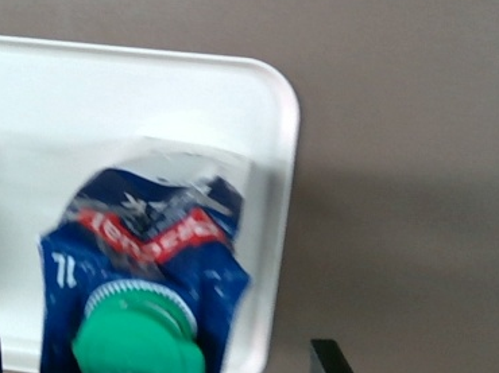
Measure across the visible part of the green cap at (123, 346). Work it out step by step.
Physical size ~ 3.4 cm
Edge pixels: (72, 346), (197, 346)
Apparent size = 197 - 72 = 125 px
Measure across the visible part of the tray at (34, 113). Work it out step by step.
Physical size ~ 22.4 cm
Edge pixels: (21, 369), (58, 42)
Apparent size = sqrt((58 - 21)**2 + (369 - 42)**2) = 329 px
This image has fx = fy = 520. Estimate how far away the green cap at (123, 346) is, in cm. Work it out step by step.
Distance from the camera = focal length * physical size / apparent size = 520 * 3.4 / 125 = 14.1 cm
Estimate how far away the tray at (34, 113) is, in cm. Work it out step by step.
Distance from the camera = focal length * physical size / apparent size = 520 * 22.4 / 329 = 35.4 cm
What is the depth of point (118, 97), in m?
0.322
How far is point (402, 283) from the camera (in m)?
0.332
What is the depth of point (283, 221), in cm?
32.4
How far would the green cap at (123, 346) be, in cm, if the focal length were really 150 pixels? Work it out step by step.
Distance from the camera = focal length * physical size / apparent size = 150 * 3.4 / 125 = 4.1 cm
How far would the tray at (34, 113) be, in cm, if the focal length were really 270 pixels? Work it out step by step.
Distance from the camera = focal length * physical size / apparent size = 270 * 22.4 / 329 = 18.4 cm
